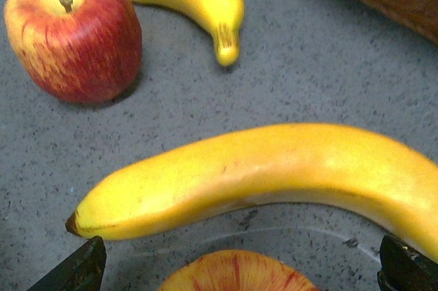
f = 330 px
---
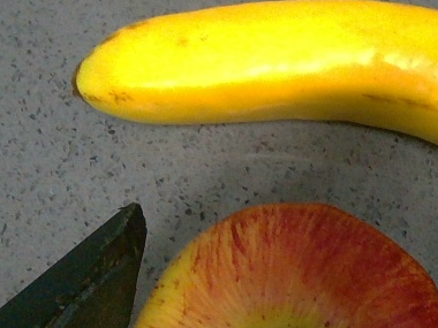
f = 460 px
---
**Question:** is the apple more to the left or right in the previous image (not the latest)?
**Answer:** left

